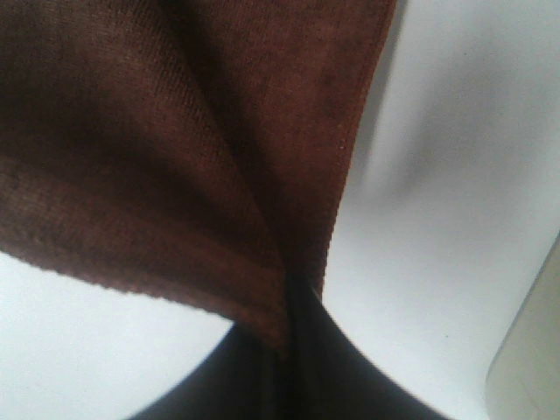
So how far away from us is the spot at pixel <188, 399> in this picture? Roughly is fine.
Around 0.06 metres
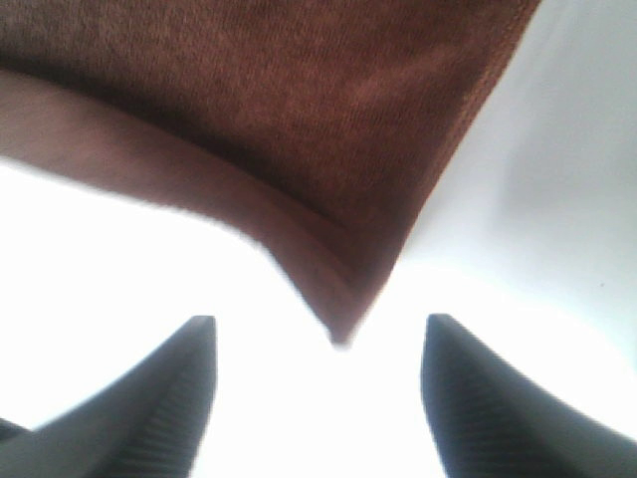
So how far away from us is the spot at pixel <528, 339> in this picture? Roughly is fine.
Around 0.20 metres
